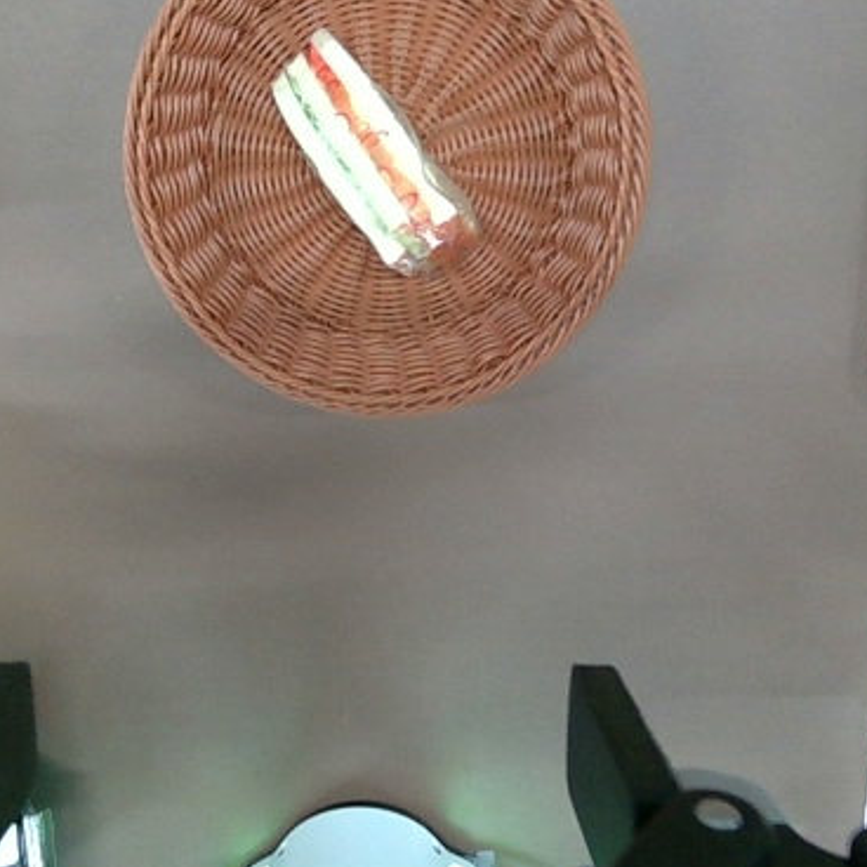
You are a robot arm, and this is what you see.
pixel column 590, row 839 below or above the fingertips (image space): Below.
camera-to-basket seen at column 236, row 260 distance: 0.573 m.
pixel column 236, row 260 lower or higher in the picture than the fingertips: Higher.
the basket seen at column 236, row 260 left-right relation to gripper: Left.
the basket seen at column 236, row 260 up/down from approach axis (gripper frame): 0.062 m up.
